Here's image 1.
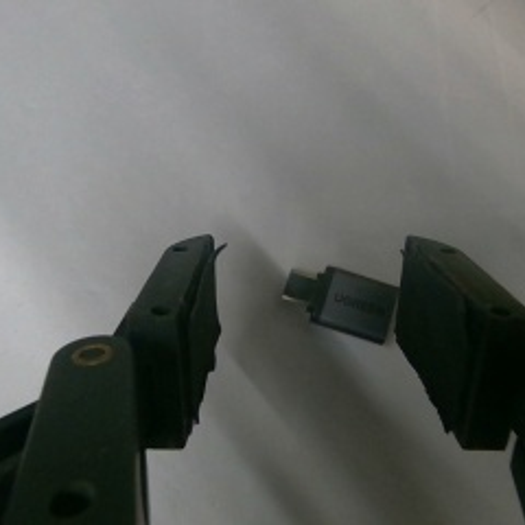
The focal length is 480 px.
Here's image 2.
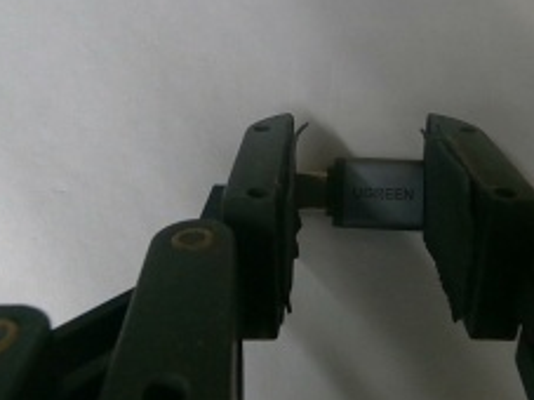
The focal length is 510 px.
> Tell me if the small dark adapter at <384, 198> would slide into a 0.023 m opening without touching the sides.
yes
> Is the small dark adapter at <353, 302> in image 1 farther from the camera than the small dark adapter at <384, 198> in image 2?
yes
